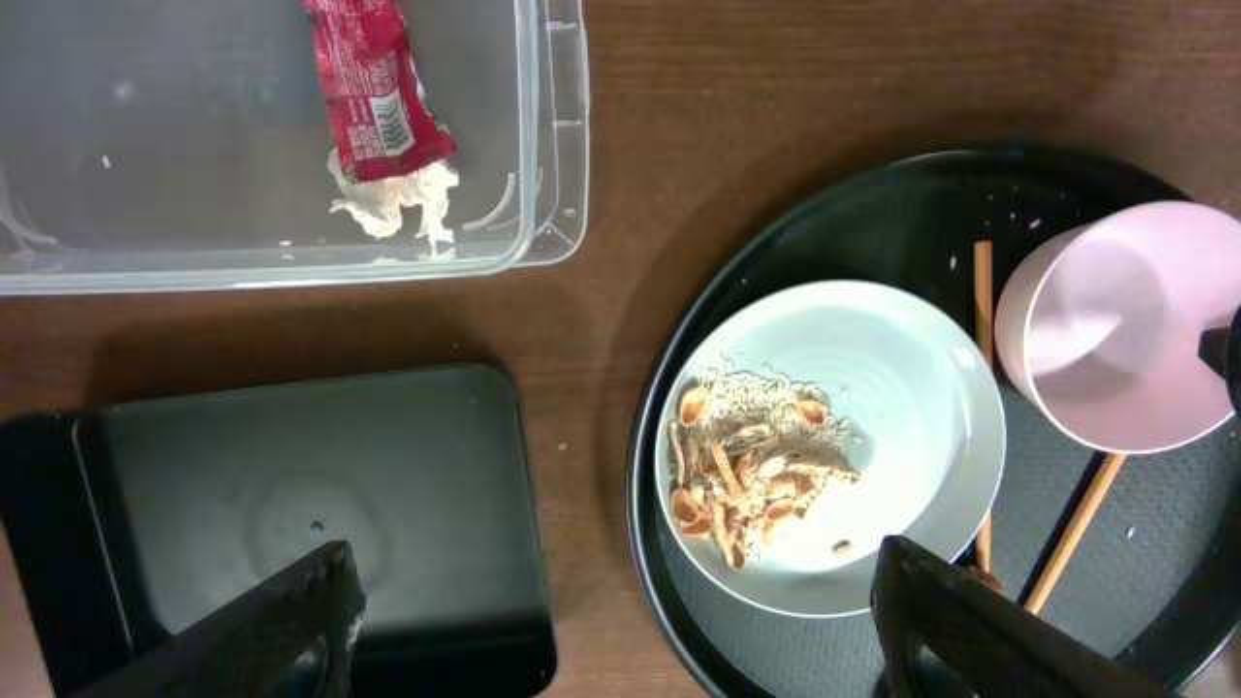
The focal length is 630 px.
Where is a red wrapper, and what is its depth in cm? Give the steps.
Location: (390, 134)
Edges: (326, 95), (414, 72)
Apparent span = √((414 − 326)² + (95 − 72)²) = 91 px
Real span ≈ 4.2 cm
Depth = focal length × real span / apparent span = 630 × 4.2 / 91 = 29.1 cm
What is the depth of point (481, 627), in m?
0.37
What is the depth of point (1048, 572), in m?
0.36
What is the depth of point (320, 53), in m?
0.30
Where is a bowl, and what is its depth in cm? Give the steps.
Location: (1113, 299)
Edges: (1117, 214), (1117, 450)
Apparent span = 450 − 214 = 236 px
Real span ≈ 11.4 cm
Depth = focal length × real span / apparent span = 630 × 11.4 / 236 = 30.4 cm
